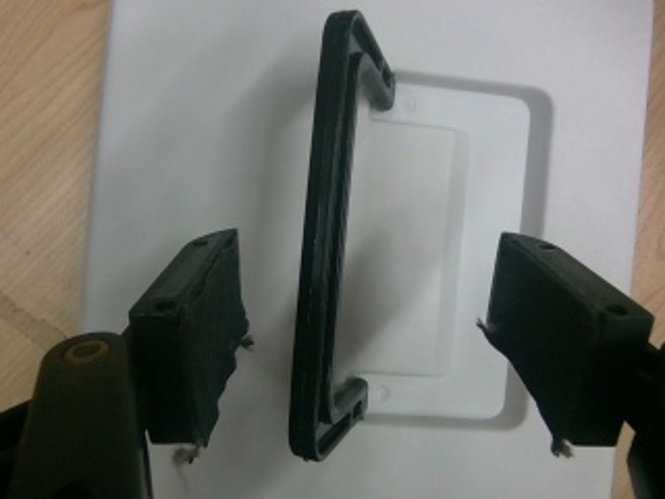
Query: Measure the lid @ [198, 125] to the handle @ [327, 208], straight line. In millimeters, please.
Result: 84 mm
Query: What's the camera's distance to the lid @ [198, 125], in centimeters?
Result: 15.2 cm
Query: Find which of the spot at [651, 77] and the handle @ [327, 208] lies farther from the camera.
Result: the spot at [651, 77]
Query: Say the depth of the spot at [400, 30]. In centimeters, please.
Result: 15.4 cm
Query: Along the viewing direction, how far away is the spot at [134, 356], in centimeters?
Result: 7.0 cm
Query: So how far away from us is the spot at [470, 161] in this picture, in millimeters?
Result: 158 mm
